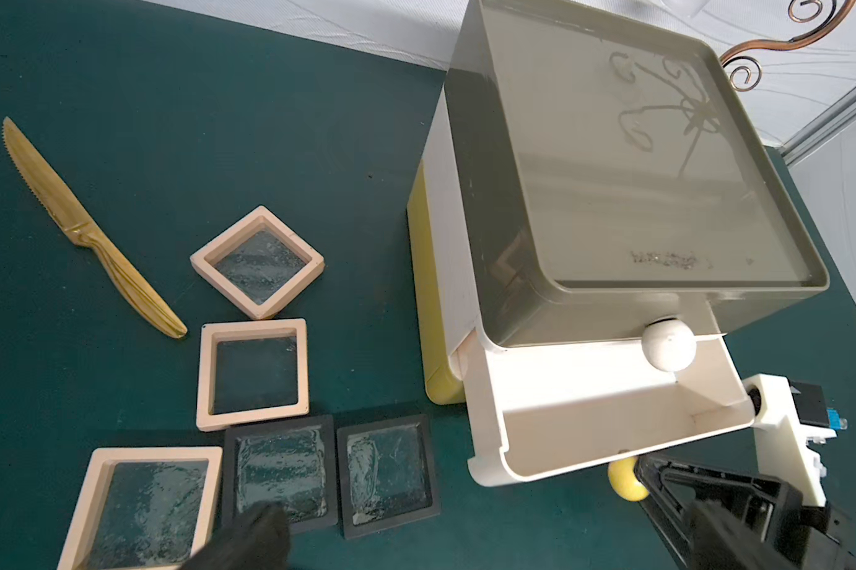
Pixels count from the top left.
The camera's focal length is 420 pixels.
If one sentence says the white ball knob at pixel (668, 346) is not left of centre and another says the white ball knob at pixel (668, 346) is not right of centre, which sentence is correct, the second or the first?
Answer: the first
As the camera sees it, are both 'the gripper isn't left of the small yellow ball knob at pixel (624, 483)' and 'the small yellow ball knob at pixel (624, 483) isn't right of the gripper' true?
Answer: no
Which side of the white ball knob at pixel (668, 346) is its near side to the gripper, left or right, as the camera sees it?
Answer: left
